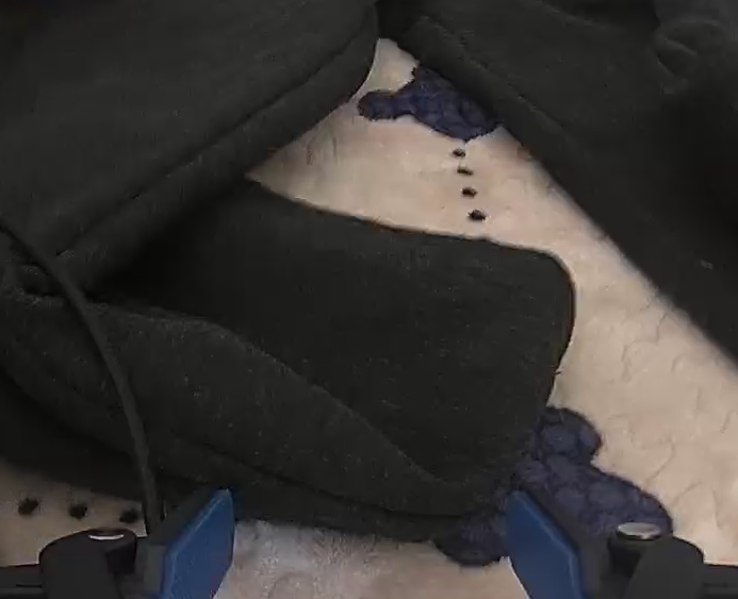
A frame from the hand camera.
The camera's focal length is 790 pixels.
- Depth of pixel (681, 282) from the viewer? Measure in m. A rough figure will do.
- about 0.23 m
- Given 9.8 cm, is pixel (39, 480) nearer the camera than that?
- nope
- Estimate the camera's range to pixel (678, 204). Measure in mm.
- about 248 mm
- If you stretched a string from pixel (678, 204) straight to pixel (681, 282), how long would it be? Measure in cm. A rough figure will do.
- about 3 cm
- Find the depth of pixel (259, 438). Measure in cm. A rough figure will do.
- about 17 cm
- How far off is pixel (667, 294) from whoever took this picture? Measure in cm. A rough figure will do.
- about 23 cm
